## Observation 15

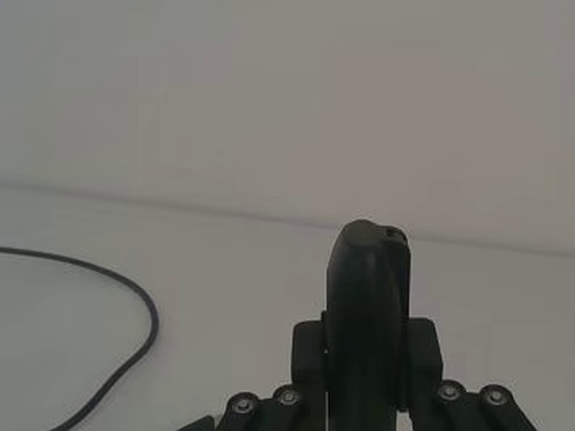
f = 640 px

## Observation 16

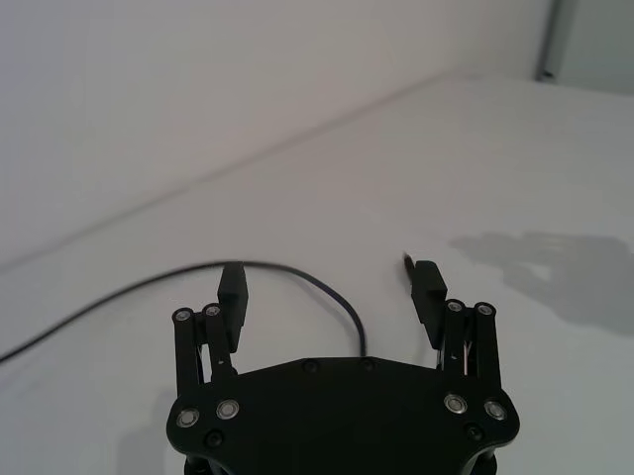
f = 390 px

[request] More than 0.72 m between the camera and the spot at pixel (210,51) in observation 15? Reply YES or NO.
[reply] NO
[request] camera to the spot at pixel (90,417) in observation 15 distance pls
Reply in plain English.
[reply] The spot at pixel (90,417) in observation 15 sits about 0.336 m away.
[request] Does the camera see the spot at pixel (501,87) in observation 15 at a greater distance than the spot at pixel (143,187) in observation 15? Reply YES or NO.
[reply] NO
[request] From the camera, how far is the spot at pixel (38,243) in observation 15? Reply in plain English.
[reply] The depth is 0.488 m.
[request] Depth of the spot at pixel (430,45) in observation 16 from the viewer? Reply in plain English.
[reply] That's 0.654 m.
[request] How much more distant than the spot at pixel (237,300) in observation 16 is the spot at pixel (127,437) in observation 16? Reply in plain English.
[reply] 0.056 m, approximately.
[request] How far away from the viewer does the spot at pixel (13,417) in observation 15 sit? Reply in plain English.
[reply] Estimated at 0.338 m.
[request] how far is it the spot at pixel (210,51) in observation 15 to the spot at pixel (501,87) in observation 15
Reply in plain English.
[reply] I get 0.238 m.
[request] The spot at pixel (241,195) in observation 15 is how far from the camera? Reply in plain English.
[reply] Approximately 0.588 m.
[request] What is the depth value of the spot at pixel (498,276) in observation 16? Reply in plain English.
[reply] It's roughly 0.297 m from the lens.
